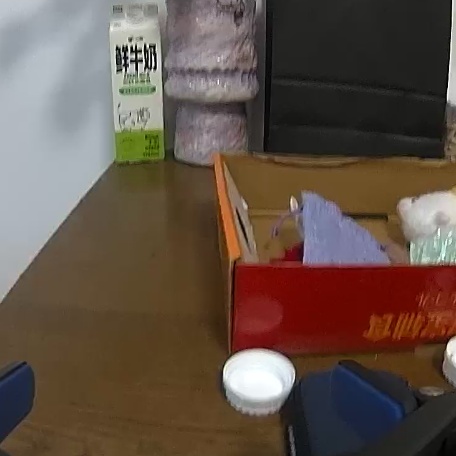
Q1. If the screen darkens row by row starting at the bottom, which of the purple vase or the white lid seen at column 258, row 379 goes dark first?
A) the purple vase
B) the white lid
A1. B

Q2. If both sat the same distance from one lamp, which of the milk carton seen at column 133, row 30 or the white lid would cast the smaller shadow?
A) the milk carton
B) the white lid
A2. B

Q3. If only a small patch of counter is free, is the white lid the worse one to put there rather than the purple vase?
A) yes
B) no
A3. B

